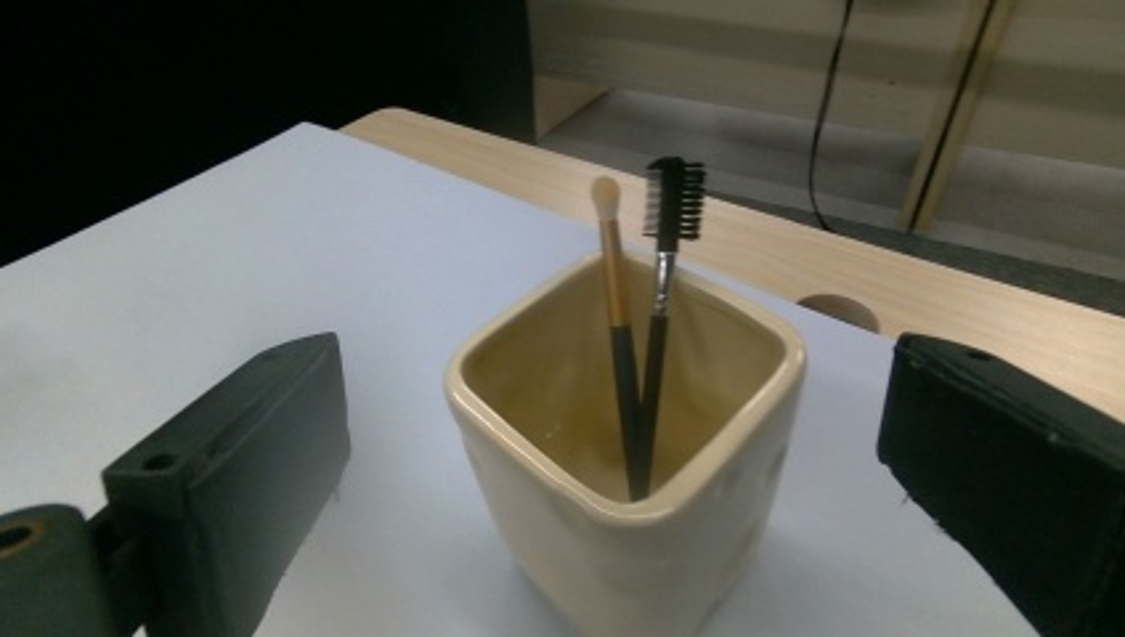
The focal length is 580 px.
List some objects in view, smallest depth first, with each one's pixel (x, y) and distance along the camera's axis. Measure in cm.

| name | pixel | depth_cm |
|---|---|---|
| makeup brush | [675, 187] | 18.0 |
| makeup brush | [603, 189] | 18.7 |
| beige ceramic cup | [529, 394] | 20.9 |
| white paper sheet | [107, 330] | 38.2 |

